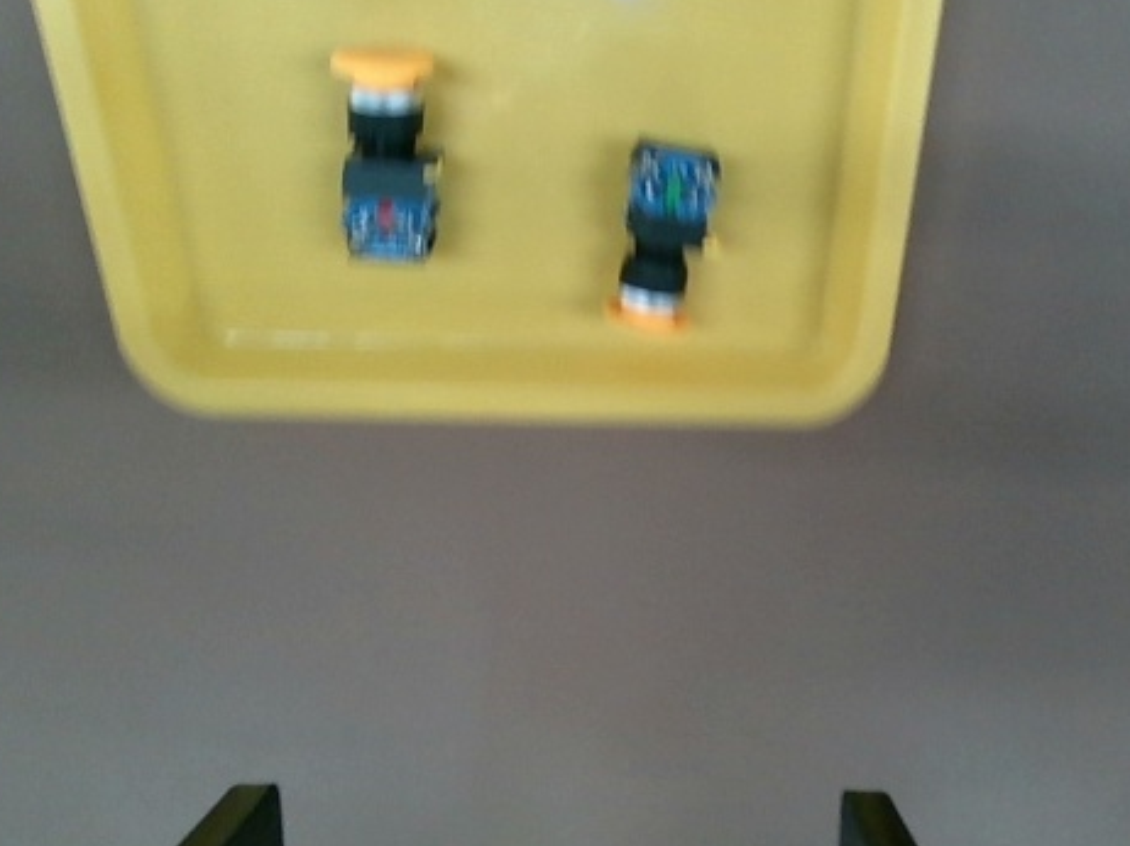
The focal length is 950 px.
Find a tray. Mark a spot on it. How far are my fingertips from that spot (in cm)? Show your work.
Where the fingertips would meet: pixel (572, 810), depth ~ 16.4 cm
Tray: pixel (876, 167), depth ~ 38.4 cm
Ahead = object depth - fingertip depth = 38.4 - 16.4 = 22.0 cm
Right of the fingertips ~ 10.9 cm
Down from the fingertips ~ -18.1 cm
Total distance = sqrt(ahead**2 + right**2 + down**2) = sqrt(22.0**2 + 10.9**2 + (-18.1)**2) = 30.5 cm
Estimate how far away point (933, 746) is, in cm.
55.1
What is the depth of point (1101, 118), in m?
0.392
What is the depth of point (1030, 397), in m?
0.450
